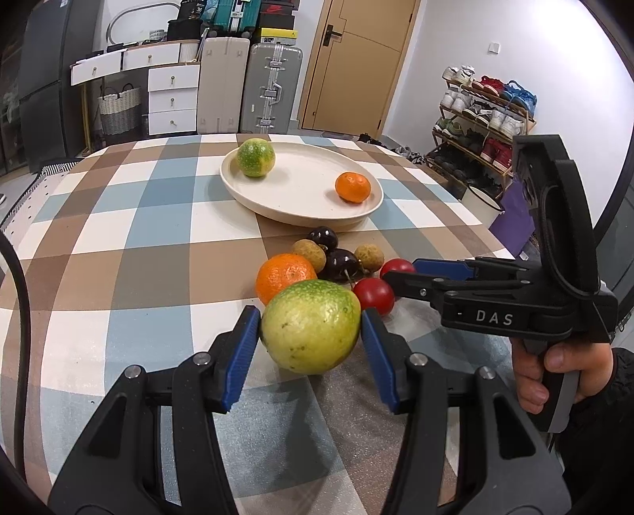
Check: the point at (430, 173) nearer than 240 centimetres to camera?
yes
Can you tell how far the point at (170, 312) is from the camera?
The point at (170, 312) sits about 14.0 centimetres away.
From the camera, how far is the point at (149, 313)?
I'd say 13.4 centimetres.
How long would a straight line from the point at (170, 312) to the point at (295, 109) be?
Approximately 226.6 centimetres.
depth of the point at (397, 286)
Depth: 16.3 centimetres.
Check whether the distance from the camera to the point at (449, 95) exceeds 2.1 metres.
no
